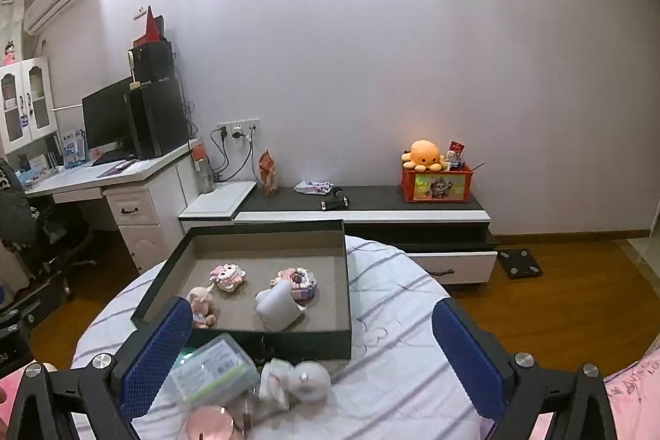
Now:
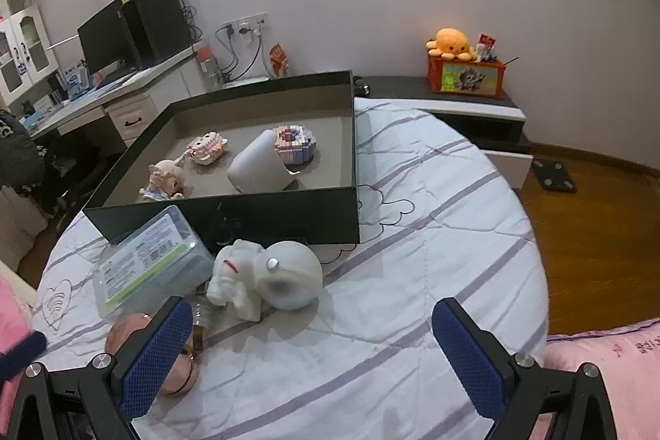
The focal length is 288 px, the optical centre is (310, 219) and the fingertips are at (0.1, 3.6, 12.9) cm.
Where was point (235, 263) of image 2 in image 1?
[278, 376]
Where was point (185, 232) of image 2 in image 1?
[242, 356]
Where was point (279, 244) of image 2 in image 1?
[303, 363]
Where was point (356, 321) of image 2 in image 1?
[351, 408]
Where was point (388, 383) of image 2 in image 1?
out of view
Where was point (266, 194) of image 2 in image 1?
[291, 333]
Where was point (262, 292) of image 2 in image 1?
[293, 392]
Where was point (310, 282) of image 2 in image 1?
[324, 387]
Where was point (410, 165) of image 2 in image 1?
[385, 301]
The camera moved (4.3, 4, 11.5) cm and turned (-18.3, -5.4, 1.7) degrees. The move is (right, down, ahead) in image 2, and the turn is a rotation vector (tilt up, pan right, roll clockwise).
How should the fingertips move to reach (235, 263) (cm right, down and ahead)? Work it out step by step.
Same point in image 1: (278, 376)
Lens distortion: significant, but it mostly cancels in the depth
With the camera's turn undone = (278, 376) rotated by (18.3, 5.4, -1.7) degrees = (310, 271)
Parallax in x = 310 - 235 = 75 px
Pixels from centre = 310 - 310 = 0 px
Depth = (focal length × move right - pixels from centre × move ahead) / parallax = (288 × 4.3 - 0 × 11.5) / 75 = (1238.4 - 0) / 75 = 1238.4 / 75 = 16.5 cm
Right of the camera = (x - centre x) × depth / focal length = (235 - 310) × 16.5 / 288 = -4.3 cm
Down from the camera = (y - centre y) × depth / focal length = (263 - 219) × 16.5 / 288 = 2.5 cm
Offset = (right, down, depth) - fingertips = (-4.3, 2.5, 16.5) - (0.1, 3.6, 12.9) = (-4.4, -1.1, 3.6) cm
Between the fingers? no
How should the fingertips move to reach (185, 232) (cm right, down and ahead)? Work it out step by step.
Same point in image 1: (242, 356)
Lens distortion: significant, but it mostly cancels in the depth
With the camera's turn undone = (242, 356) rotated by (18.3, 5.4, -1.7) degrees = (277, 255)
Parallax in x = 277 - 185 = 92 px
Pixels from centre = 277 - 310 = -33 px
Depth = (focal length × move right - pixels from centre × move ahead) / parallax = (288 × 4.3 - (-33) × 11.5) / 92 = (1238.4 - (-379.5)) / 92 = 1617.9 / 92 = 17.6 cm
Right of the camera ≈ -8.2 cm
Down from the camera ≈ 0.9 cm
Offset = (right, down, depth) - fingertips = (-8.2, 0.9, 17.6) - (0.1, 3.6, 12.9) = (-8.3, -2.7, 4.7) cm
Between the fingers? no
